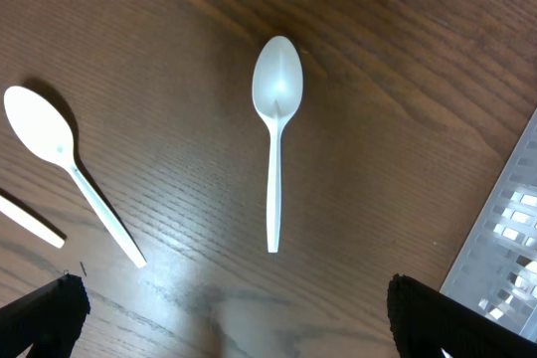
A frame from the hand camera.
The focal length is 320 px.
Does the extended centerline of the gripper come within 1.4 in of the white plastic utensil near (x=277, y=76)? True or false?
false
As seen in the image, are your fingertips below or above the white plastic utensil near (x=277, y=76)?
below
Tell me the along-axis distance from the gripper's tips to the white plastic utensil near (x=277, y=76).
7.0 in
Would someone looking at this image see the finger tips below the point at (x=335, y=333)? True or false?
false
